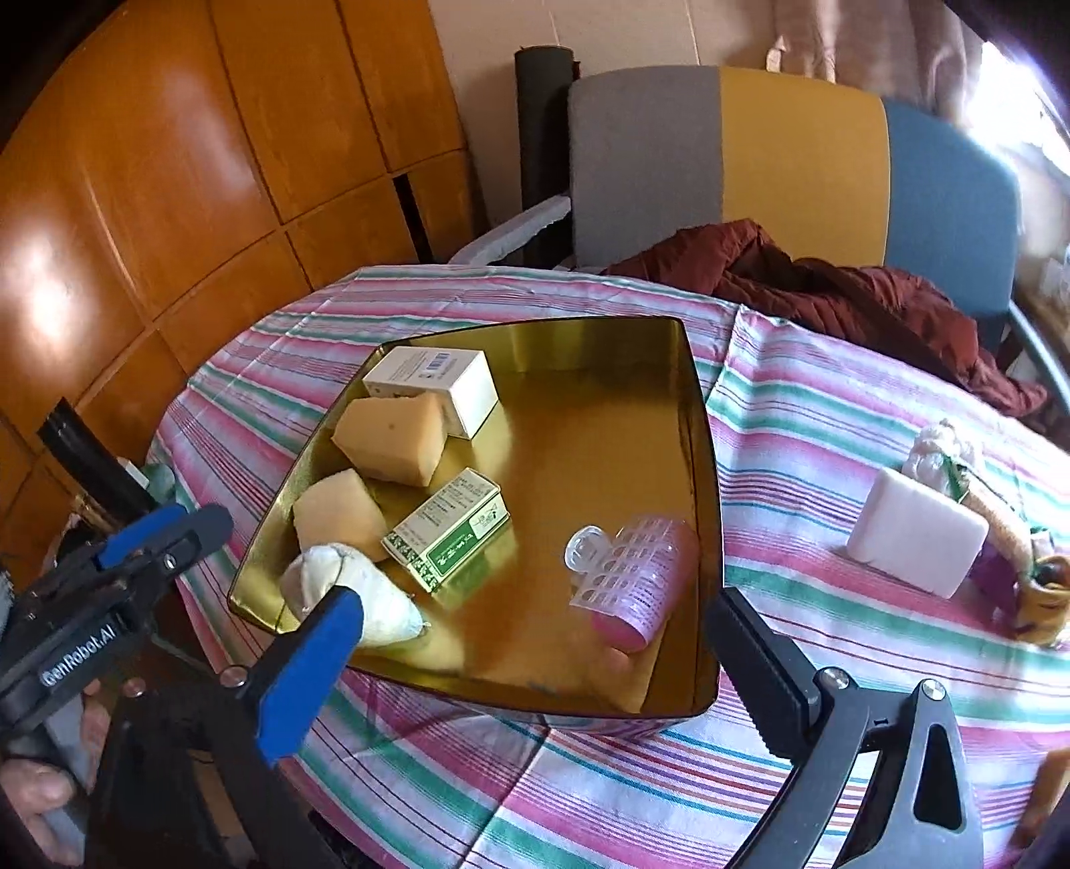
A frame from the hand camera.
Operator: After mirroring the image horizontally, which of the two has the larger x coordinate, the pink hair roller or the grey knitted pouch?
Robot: the grey knitted pouch
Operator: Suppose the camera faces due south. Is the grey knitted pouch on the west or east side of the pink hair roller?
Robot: east
